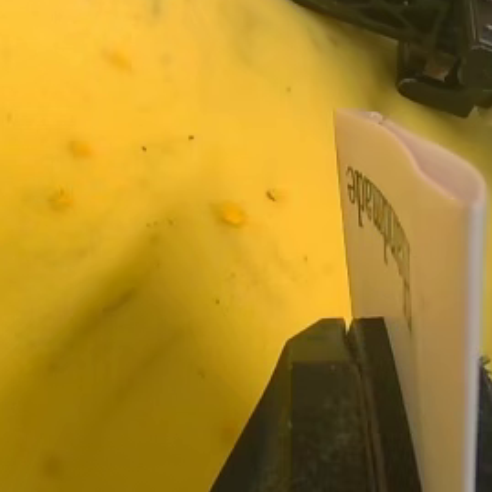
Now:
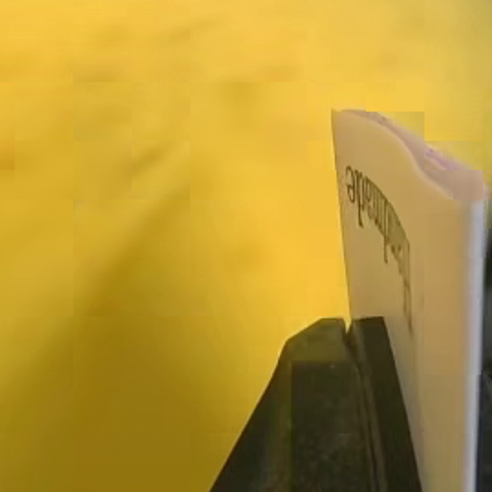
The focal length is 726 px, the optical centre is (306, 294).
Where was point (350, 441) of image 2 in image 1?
on the gripper
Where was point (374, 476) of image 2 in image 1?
on the gripper
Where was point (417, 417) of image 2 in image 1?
on the gripper
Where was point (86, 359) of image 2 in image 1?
out of view
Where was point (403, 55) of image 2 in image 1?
hidden
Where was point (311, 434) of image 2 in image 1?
on the gripper
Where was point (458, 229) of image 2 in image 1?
on the gripper
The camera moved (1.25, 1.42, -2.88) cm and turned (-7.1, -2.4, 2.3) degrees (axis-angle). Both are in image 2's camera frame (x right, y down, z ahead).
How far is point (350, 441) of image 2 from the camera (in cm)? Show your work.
In image 1: it moves with the camera, so can't triangulate
Estimated depth: about 6.7 cm
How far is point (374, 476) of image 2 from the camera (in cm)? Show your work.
In image 1: it moves with the camera, so can't triangulate
Estimated depth: about 6.3 cm
